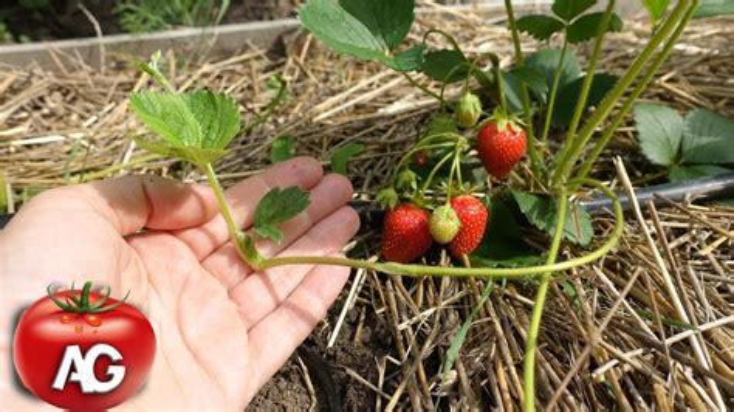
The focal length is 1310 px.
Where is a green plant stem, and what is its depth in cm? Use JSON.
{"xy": [468, 270], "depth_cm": 59.6}
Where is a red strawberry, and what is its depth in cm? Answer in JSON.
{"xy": [469, 225], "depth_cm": 64.5}
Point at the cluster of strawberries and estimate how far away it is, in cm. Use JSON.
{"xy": [460, 208], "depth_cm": 64.5}
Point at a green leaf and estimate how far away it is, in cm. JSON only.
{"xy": [465, 332], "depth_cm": 62.2}
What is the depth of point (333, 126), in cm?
81.2
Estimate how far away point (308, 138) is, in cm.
80.1
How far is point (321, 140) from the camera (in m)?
0.800
